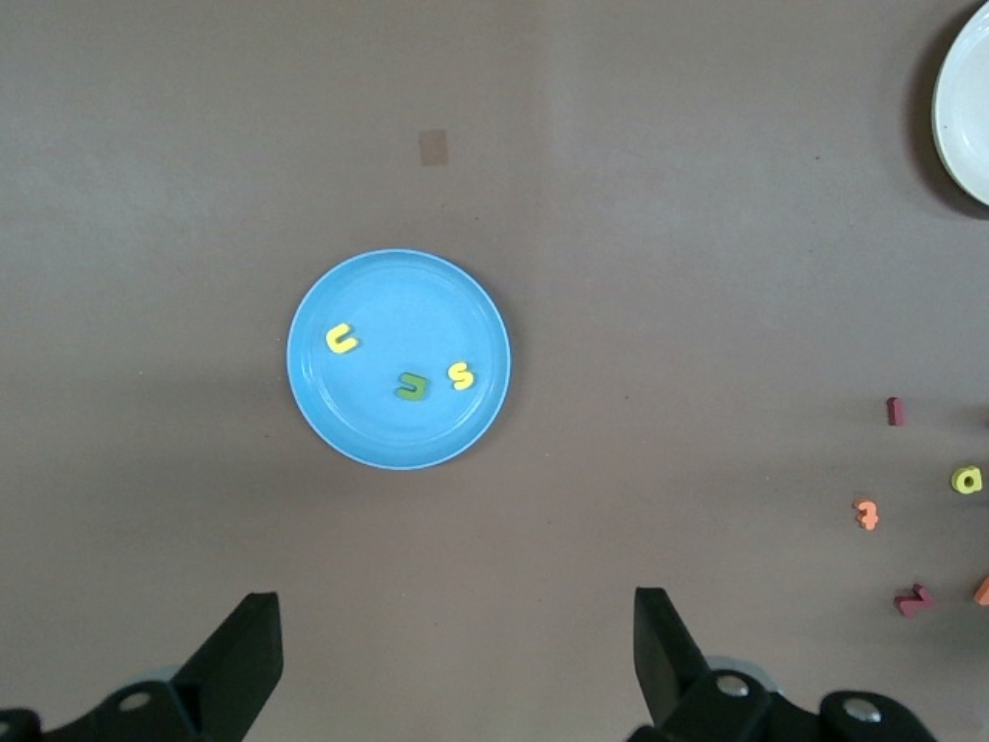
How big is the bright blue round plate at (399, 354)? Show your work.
Actual size: about 19.9 cm
Opposite edges: (319, 280), (477, 438)
Size in pixels = sqrt((477 - 319)^2 + (438 - 280)^2) = 223 px
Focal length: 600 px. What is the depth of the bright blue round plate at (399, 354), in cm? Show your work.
Distance from the camera = focal length * actual size / size in pixels = 600 * 19.9 / 223 = 53.5 cm
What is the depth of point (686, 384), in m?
0.570
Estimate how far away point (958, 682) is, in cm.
63.4
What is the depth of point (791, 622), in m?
0.618
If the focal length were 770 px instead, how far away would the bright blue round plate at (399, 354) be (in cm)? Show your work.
Distance from the camera = focal length * actual size / size in pixels = 770 * 19.9 / 223 = 68.7 cm
